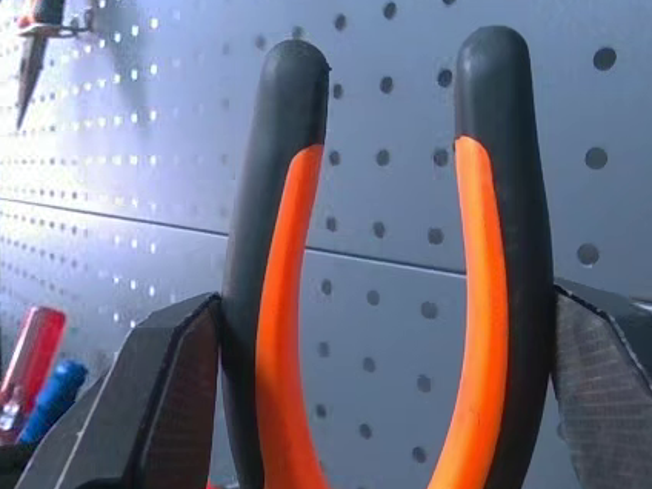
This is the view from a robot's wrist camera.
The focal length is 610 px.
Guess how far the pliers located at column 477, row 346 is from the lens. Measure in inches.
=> The camera is 3.5 in from the pliers located at column 477, row 346.
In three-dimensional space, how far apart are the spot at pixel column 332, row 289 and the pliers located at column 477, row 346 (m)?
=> Best guess: 0.142 m.
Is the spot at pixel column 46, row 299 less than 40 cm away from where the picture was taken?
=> No.
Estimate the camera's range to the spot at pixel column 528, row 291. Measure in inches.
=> Somewhere near 3.5 in.
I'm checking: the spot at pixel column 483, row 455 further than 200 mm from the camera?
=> No.
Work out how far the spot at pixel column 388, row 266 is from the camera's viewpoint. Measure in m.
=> I'd estimate 0.208 m.
